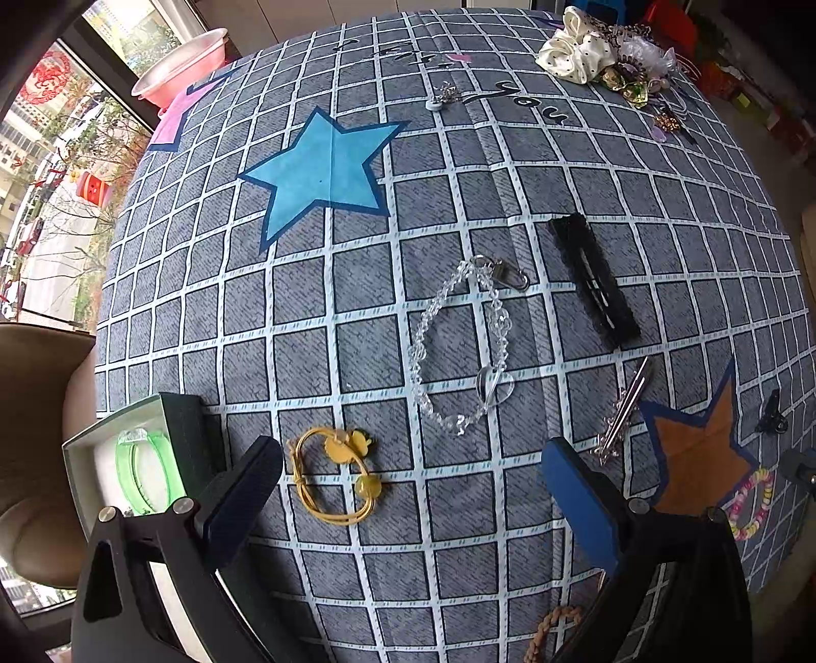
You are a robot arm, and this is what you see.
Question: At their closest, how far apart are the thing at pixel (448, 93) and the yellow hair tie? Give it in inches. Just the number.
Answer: 9

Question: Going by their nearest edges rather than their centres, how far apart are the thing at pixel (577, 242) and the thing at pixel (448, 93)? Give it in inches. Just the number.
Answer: 5

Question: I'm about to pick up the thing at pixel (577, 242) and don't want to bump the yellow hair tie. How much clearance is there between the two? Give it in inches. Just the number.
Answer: 5

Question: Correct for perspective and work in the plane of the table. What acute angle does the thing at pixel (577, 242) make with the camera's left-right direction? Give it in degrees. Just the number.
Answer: 71

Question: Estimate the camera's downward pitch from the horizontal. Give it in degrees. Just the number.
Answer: 77

